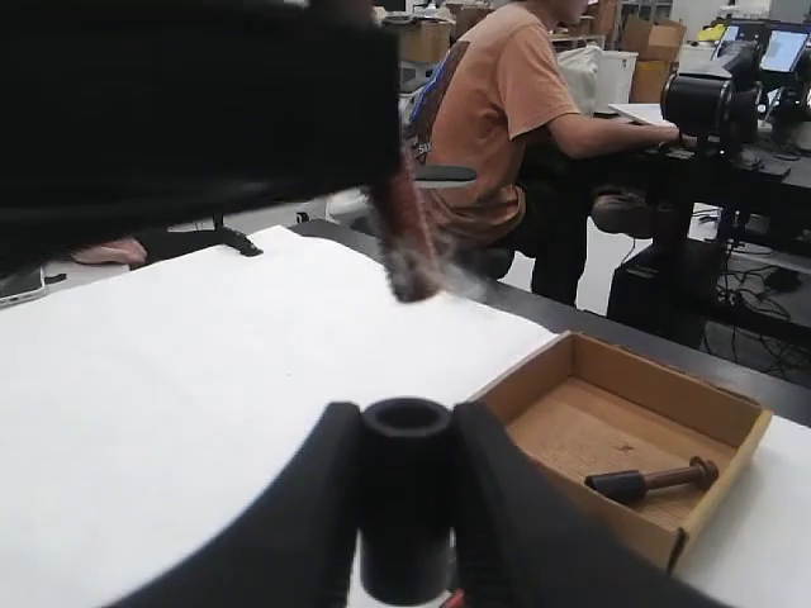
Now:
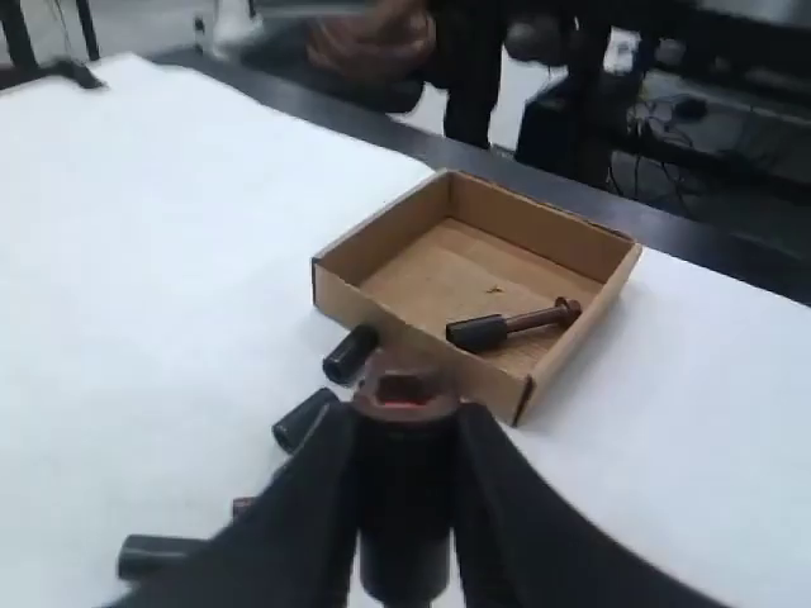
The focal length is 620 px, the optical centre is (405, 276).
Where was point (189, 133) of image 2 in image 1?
[332, 294]
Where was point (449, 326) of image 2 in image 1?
[590, 478]
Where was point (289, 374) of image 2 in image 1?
hidden
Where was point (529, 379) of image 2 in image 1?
[681, 531]
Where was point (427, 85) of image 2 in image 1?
[517, 253]
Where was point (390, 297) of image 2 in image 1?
[526, 448]
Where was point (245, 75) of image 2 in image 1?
[370, 244]
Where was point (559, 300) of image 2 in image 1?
[694, 460]
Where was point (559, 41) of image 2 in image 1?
[647, 213]
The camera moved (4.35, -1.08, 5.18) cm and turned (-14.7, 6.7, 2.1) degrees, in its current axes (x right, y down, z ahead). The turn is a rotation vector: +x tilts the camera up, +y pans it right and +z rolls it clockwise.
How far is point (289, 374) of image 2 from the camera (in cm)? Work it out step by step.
In image 1: hidden, so can't triangulate
Depth by eye ≈ 35.2 cm
